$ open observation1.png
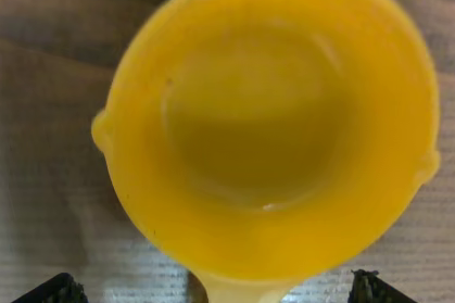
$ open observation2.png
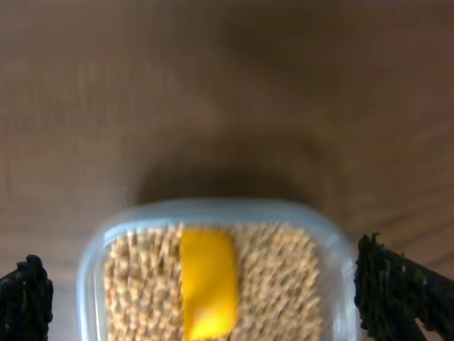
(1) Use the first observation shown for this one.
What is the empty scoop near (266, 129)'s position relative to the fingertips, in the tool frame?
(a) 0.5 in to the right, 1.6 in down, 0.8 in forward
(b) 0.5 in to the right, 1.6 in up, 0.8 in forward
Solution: (b) 0.5 in to the right, 1.6 in up, 0.8 in forward
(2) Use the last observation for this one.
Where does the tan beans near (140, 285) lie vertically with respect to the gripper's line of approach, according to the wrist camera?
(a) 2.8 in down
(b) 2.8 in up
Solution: (a) 2.8 in down
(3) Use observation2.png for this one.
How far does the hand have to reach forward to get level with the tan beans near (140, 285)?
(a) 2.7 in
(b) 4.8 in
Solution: (a) 2.7 in
